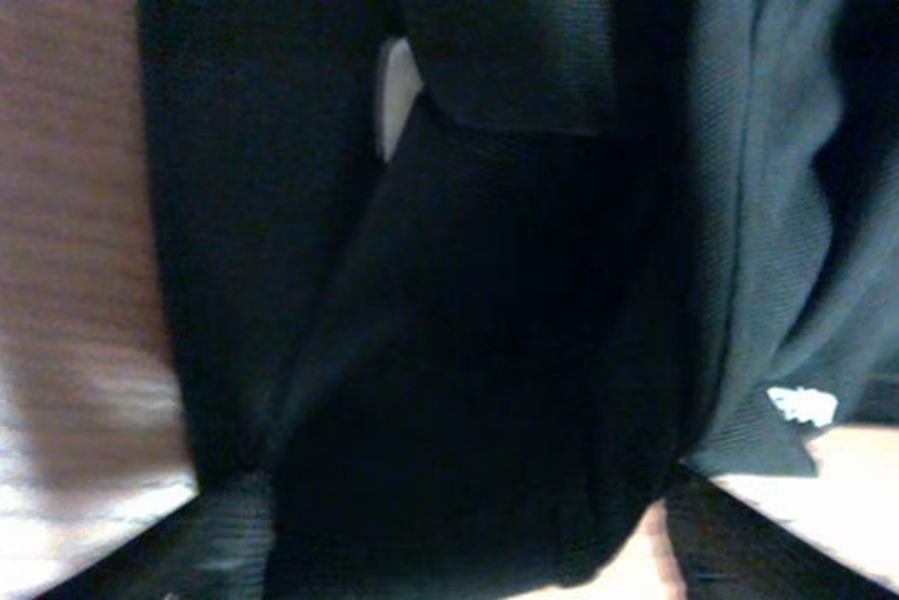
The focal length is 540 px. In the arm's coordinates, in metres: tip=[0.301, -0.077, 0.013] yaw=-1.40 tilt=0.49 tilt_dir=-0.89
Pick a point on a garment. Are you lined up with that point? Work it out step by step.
Garment: pixel (666, 225)
Going straight down, the gripper lands at: (429, 459)
Gap right in the picture ≈ 0.043 m
Gap up in the picture ≈ 0.046 m
Picture right, in the arm's axes = (cos(yaw), sin(yaw)) = (cos(-1.40), sin(-1.40)) = (0.170, -0.985)
Picture up, in the arm's axes = (-sin(yaw), cos(yaw)) = (0.985, 0.170)
Move = gap right × picture right + gap up × picture up = 0.043 × (0.170, -0.985) + 0.046 × (0.985, 0.170) = (0.053, -0.035) m
Goal = tip + move = (0.301, -0.077) + (0.053, -0.035) = (0.354, -0.112) m
Length of the move = √(0.053² + (-0.035)²) = 0.064 m
Lined up (within 0.02 m)? 0.064 ≥ 0.02, so no
